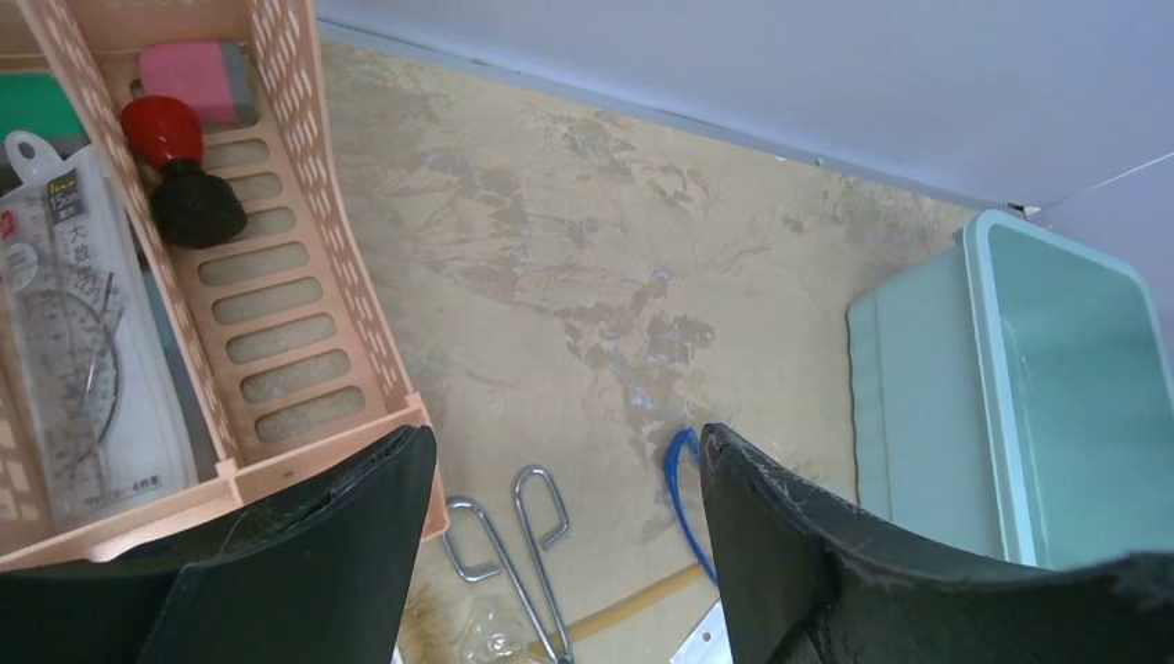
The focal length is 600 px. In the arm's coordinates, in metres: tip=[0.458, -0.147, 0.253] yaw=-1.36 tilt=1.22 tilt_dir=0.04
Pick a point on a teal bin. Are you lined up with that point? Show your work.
Teal bin: pixel (980, 435)
Where the gripper would land if lowered straight down: (422, 504)
Gap right in the picture ≈ 0.331 m
Gap up in the picture ≈ 0.044 m
Picture right, in the arm's axes = (cos(yaw), sin(yaw)) = (cos(-1.36), sin(-1.36)) = (0.209, -0.978)
Picture up, in the arm's axes = (-sin(yaw), cos(yaw)) = (0.978, 0.209)
Move = gap right * picture right + gap up * picture up = 0.331 * (0.209, -0.978) + 0.044 * (0.978, 0.209) = (0.112, -0.315) m
Target = tip + move = (0.458, -0.147) + (0.112, -0.315) = (0.570, -0.462) m
Distance to move = sqrt(0.112^2 + (-0.315)^2) = 0.334 m
Lined up (within 0.02 m)? 0.334 >= 0.02, so no
